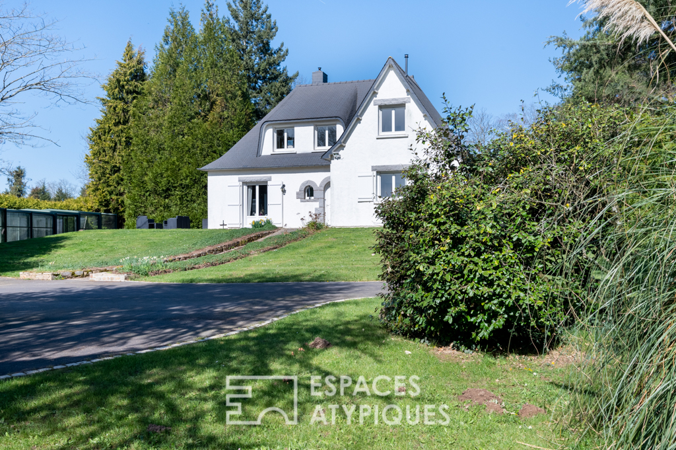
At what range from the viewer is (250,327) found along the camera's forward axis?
22.5ft

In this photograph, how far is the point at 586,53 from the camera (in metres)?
18.1

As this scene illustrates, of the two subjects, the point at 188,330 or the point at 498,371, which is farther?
the point at 188,330

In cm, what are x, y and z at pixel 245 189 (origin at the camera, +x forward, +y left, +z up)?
(2786, 540, 204)

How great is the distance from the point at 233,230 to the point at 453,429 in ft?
64.9

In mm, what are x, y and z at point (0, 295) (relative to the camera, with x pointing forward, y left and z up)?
(10852, 7642, -1587)

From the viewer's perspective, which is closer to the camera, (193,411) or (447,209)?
(193,411)

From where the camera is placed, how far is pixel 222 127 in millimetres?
34688

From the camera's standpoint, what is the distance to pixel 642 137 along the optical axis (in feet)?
11.3

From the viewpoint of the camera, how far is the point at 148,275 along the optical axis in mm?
14344

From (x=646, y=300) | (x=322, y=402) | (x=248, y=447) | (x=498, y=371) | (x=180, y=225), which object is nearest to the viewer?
(x=646, y=300)

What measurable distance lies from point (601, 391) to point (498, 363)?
210 centimetres

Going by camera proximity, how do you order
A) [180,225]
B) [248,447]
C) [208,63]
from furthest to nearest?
[208,63]
[180,225]
[248,447]

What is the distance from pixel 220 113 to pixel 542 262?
3310 cm

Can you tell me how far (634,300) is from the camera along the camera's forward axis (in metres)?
2.97

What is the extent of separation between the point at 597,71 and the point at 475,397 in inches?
693

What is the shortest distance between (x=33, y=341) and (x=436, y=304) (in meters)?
5.25

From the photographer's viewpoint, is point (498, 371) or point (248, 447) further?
point (498, 371)

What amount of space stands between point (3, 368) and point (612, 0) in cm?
714

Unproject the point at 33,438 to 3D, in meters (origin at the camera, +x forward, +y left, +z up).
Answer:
(3.59, 2.28, -1.60)

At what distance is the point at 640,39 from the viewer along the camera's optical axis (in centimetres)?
438

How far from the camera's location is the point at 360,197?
23.9 m

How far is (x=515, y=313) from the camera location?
5.16 m
